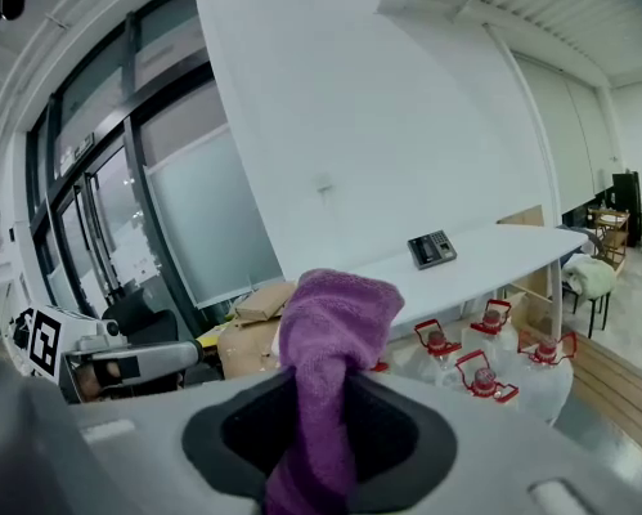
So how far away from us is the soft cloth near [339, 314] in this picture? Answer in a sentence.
The soft cloth near [339, 314] appears at a camera distance of 10.6 centimeters.

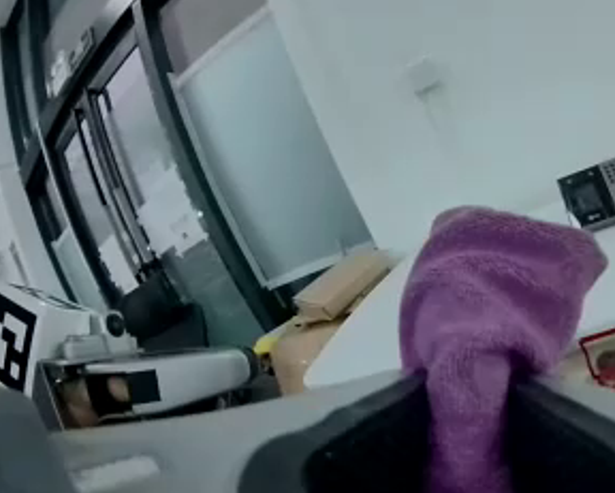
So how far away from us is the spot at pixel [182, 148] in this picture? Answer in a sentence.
The spot at pixel [182, 148] appears at a camera distance of 174.4 centimeters.

